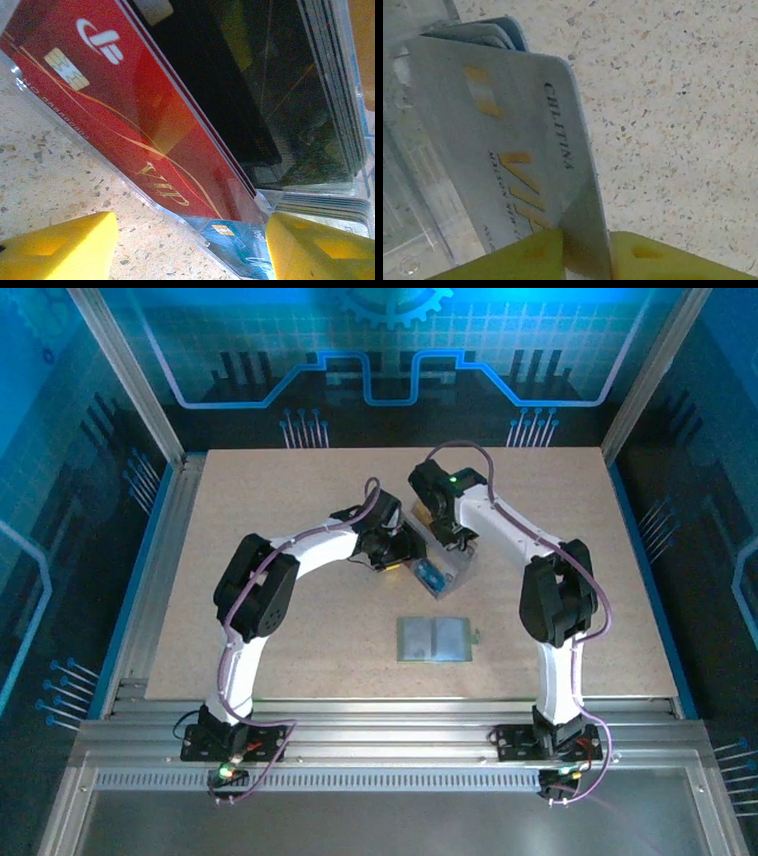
1. Relative to where the hand is now, is the pale card located at (x=518, y=154) left or right?
left
2. In the approach direction, what's the distance between the fingertips and the pale card located at (x=518, y=154), in centimeters? Just the number.
1.1
